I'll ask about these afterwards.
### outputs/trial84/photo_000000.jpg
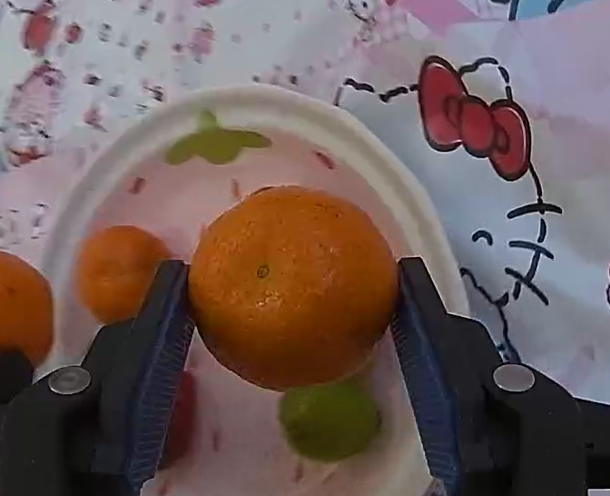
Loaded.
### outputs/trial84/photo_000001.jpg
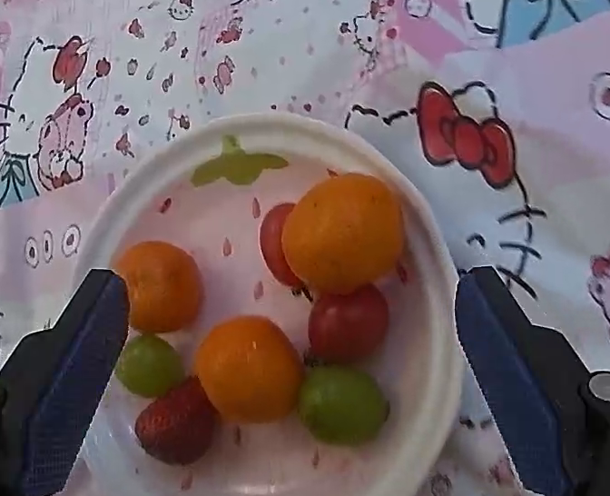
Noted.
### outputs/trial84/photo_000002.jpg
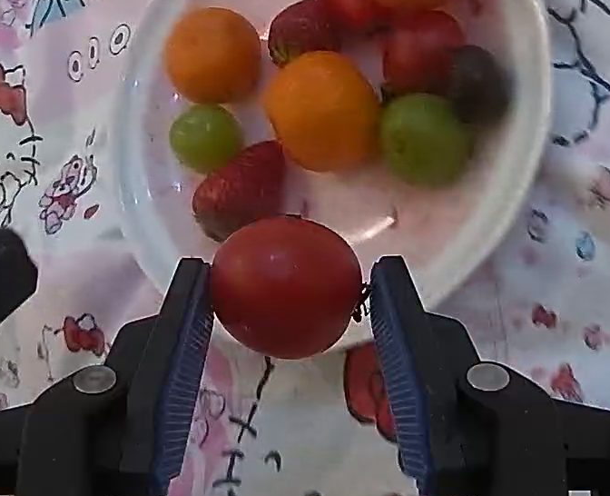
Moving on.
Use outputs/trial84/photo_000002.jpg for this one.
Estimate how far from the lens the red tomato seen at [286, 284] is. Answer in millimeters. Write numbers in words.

One hundred fourteen millimetres.

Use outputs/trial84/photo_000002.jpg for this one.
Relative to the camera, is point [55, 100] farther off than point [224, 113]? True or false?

True.

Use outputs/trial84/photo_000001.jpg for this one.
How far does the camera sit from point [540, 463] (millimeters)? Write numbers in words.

Seventy-six millimetres.

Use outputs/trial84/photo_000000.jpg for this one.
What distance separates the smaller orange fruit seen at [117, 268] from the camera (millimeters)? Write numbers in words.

Two hundred seventeen millimetres.

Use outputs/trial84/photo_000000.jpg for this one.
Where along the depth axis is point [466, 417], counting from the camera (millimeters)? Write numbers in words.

Seventy-seven millimetres.

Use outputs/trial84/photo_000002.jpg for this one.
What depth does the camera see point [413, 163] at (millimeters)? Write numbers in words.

One hundred eighty-four millimetres.

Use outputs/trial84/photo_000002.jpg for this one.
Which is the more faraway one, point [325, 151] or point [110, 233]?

Point [110, 233].

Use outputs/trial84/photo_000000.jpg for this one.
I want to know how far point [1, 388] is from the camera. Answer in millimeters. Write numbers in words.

One hundred forty-five millimetres.

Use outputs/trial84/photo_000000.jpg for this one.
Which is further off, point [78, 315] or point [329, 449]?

Point [78, 315].

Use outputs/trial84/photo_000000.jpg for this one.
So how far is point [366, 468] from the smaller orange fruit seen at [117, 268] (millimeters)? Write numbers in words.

One hundred twenty-two millimetres.

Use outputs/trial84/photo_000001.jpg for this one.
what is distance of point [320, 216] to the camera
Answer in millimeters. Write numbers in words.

One hundred ninety-three millimetres.

